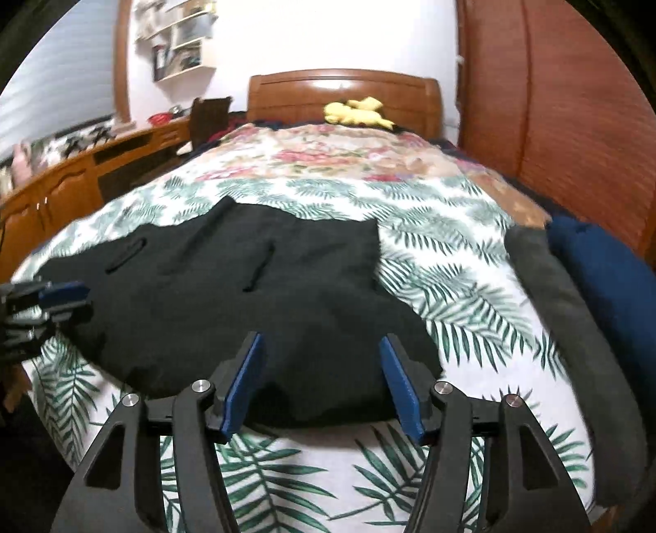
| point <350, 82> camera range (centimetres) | 152 |
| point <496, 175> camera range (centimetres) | 61 |
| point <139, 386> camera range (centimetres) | 14 |
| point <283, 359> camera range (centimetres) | 14 |
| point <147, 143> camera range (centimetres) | 123 |
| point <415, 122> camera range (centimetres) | 159 |
